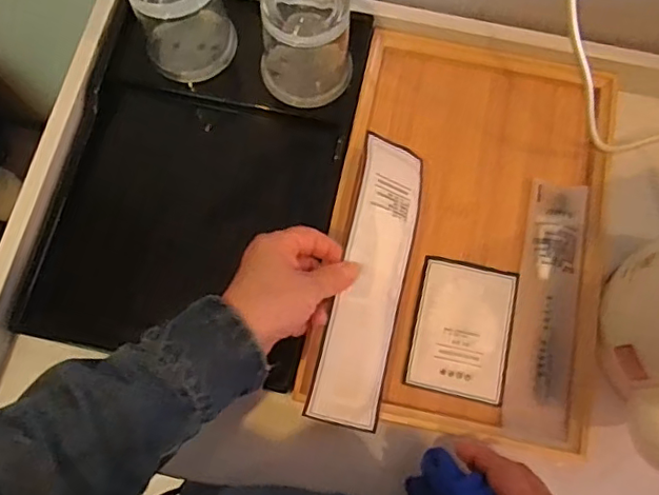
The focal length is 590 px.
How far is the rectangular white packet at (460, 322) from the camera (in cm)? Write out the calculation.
Endpoints: (475, 265), (452, 395)
True span ≈ 10.6 cm
Apparent span = √((475 − 452)² + (395 − 265)²) = 132 px
Depth = focal length × true span / apparent span = 590 × 10.6 / 132 = 47.4 cm
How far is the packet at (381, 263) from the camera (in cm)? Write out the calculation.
Endpoints: (401, 145), (336, 424)
True span ≈ 21.4 cm
Apparent span = √((401 − 336)² + (424 − 145)²) = 286 px
Depth = focal length × true span / apparent span = 590 × 21.4 / 286 = 44.1 cm
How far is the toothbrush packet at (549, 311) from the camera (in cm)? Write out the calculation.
Endpoints: (553, 184), (531, 442)
True span ≈ 20.7 cm
Apparent span = √((553 − 531)² + (442 − 184)²) = 259 px
Depth = focal length × true span / apparent span = 590 × 20.7 / 259 = 47.2 cm
